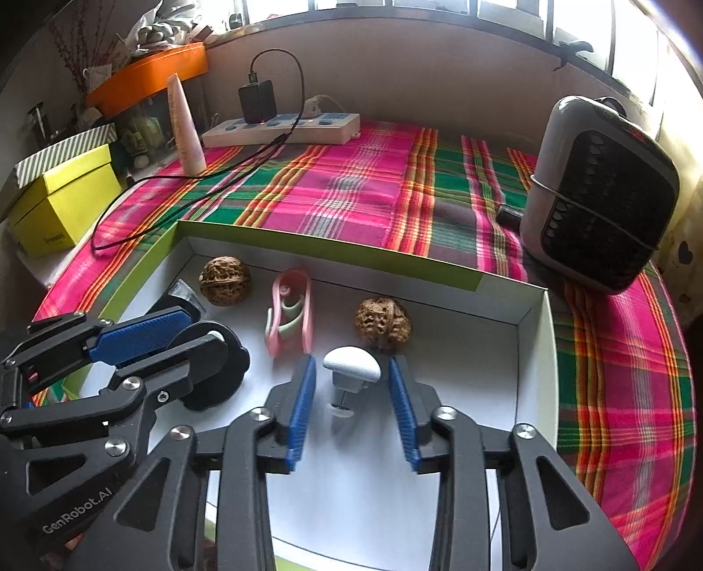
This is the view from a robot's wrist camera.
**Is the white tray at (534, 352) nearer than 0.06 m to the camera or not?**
No

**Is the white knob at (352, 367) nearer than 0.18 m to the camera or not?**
Yes

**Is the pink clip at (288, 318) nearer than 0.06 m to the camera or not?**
No

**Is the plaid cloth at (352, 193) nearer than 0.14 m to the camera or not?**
No

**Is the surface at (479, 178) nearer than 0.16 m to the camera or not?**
No

